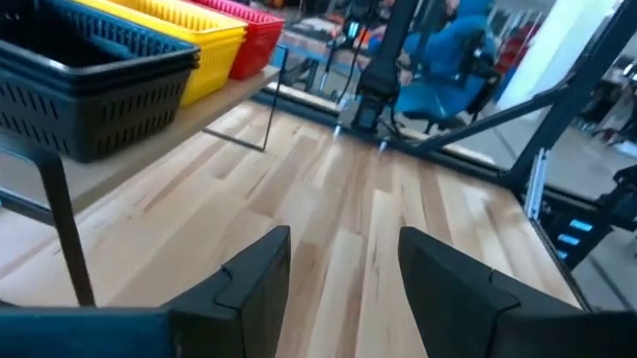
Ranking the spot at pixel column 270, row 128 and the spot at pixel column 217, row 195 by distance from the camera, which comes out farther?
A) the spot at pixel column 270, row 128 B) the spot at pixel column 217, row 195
A
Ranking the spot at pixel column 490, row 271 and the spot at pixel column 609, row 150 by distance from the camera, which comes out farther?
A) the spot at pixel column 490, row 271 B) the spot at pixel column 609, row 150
B
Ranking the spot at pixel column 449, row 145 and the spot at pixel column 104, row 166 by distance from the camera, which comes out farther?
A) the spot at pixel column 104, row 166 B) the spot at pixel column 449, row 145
B
